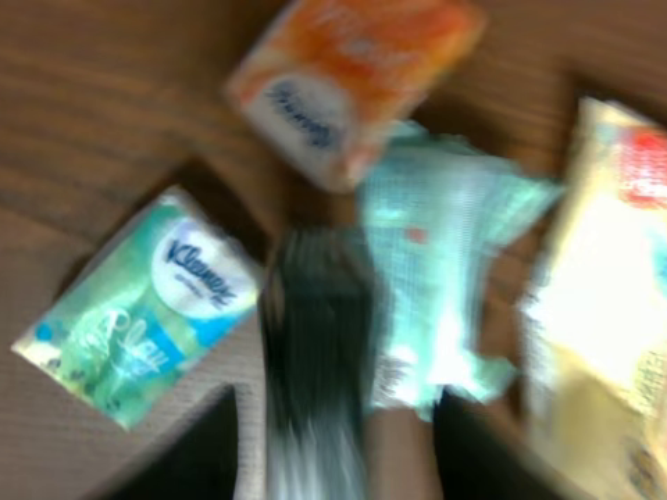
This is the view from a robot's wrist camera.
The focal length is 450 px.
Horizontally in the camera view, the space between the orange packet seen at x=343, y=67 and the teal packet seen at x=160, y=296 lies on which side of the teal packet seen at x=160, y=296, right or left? right
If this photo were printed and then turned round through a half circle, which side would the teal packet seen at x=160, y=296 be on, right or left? right
